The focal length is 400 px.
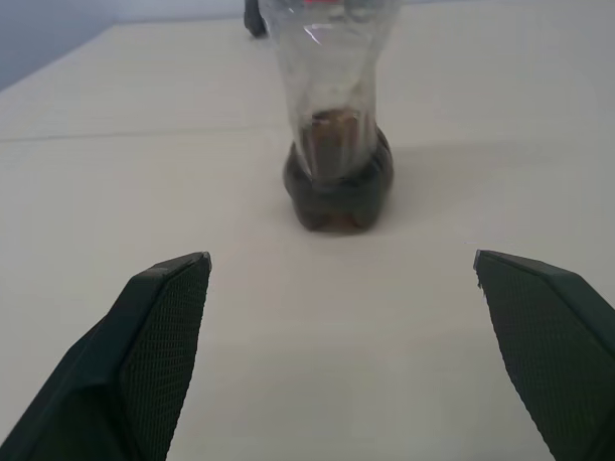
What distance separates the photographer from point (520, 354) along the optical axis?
8.1 cm

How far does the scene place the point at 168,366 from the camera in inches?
2.82

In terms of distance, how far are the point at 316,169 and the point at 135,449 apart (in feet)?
0.487

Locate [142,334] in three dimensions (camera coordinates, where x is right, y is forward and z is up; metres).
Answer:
(-0.027, 0.064, -0.017)

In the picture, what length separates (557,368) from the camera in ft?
0.229

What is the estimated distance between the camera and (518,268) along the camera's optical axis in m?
0.084

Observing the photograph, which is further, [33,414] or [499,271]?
[499,271]

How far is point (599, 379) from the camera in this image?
60mm

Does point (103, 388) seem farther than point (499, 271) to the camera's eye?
No

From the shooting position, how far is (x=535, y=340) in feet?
0.249

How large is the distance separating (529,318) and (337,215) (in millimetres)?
134

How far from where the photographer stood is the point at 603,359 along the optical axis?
6.0cm

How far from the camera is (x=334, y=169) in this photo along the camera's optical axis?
7.52 inches

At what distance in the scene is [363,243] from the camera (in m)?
0.203

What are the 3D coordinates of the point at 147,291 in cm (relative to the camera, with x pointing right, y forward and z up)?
(-2.9, 7.2, -1.1)

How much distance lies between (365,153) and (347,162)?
11 mm

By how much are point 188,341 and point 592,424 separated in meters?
0.074

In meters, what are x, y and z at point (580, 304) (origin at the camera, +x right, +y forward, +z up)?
(0.047, 0.067, -0.013)

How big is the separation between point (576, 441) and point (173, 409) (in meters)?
0.070
